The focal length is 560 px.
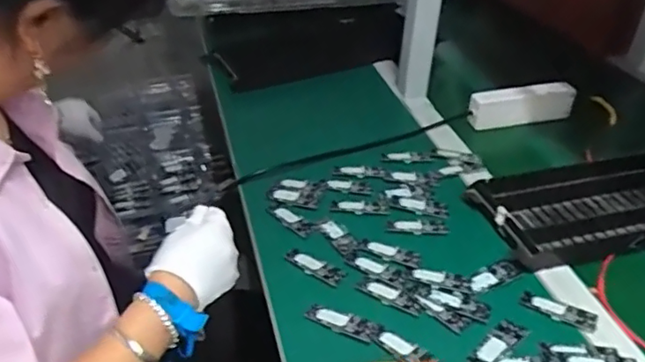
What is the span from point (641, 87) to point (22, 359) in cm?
117.4

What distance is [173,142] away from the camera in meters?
1.23

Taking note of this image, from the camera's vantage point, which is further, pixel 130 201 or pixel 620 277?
pixel 130 201

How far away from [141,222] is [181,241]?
0.43m

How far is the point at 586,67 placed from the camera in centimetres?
116.0

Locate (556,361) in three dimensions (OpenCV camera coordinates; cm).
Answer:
(22.3, 17.3, 54.0)

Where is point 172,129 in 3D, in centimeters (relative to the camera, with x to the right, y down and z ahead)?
(-34.7, -11.8, 128.3)

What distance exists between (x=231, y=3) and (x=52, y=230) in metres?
0.67

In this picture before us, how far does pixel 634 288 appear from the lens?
73.4 centimetres

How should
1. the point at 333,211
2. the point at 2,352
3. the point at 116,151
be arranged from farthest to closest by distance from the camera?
the point at 116,151 → the point at 333,211 → the point at 2,352

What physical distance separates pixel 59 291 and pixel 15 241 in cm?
7.1

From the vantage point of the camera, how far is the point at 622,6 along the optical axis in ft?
3.62

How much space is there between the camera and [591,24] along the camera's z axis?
1.15 meters

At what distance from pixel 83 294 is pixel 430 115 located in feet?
2.10

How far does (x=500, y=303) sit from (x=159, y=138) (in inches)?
35.18

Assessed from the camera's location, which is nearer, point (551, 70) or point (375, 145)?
point (375, 145)

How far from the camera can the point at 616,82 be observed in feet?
3.78

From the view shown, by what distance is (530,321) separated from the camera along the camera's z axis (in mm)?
584

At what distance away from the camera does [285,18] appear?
1.15 meters

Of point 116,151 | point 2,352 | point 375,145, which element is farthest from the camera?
point 116,151

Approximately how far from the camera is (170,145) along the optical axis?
3.974 feet

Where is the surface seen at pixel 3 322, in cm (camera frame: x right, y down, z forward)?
(-23.9, 10.6, 40.4)

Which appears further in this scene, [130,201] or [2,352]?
[130,201]
